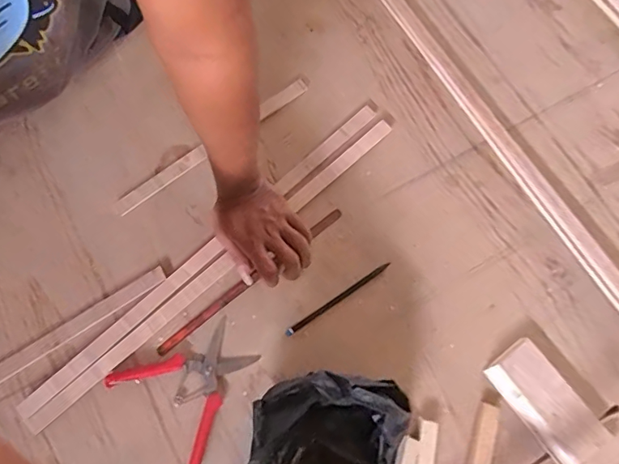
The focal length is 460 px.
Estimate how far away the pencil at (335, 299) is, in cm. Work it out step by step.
Edges: (286, 334), (390, 263)
Physical span across the view ≈ 17.2 cm
Span in pixels = √((390 − 286)² + (334 − 263)²) = 126 px
Distance from the camera = focal length × physical span ÷ span in pixels = 460 × 17.2 ÷ 126 = 62.8 cm
